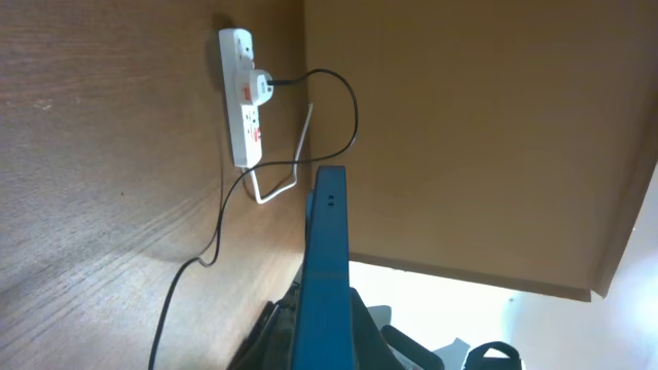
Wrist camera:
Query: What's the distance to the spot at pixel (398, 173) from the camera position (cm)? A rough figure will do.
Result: 89 cm from the camera.
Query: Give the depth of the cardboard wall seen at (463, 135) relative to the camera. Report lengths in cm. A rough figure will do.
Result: It's about 81 cm away.
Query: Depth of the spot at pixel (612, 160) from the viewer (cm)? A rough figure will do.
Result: Depth: 75 cm.
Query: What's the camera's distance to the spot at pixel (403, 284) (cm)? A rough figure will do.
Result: Its depth is about 257 cm.
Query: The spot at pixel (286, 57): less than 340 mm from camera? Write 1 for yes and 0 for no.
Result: 0
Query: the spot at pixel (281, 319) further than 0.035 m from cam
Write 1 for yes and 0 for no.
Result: 1
